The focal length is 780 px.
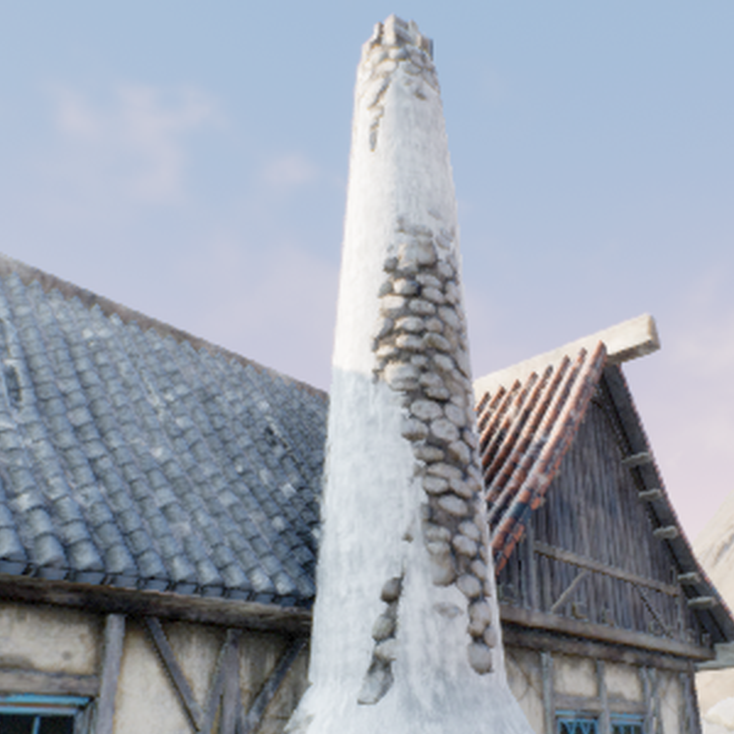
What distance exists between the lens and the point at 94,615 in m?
4.33

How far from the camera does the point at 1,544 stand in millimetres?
3693

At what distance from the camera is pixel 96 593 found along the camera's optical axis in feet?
13.8

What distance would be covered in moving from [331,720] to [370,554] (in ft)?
3.18

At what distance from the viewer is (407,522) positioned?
4717 millimetres

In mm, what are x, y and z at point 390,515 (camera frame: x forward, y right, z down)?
(4750, 160, 934)

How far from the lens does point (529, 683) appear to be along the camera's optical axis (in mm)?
5834

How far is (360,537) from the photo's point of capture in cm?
475

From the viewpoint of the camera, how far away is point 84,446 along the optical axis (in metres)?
5.14

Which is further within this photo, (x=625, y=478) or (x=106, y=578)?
(x=625, y=478)

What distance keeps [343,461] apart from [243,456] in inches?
58.2

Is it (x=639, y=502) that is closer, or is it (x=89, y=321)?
(x=89, y=321)

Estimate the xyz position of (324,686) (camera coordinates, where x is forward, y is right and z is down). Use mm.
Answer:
(4477, -237, 1895)

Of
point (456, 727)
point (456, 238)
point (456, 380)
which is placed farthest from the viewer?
point (456, 238)

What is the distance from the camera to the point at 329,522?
16.5ft

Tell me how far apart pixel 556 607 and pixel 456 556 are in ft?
6.32

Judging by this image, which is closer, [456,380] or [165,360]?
[456,380]

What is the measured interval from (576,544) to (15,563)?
465 cm

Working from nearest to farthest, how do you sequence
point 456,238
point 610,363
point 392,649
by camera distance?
point 392,649
point 456,238
point 610,363

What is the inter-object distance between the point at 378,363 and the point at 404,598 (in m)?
1.62

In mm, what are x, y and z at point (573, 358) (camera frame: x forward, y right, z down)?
(7971, 2166, -49)

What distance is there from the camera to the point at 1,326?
5954mm

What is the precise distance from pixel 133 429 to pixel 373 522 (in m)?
1.97
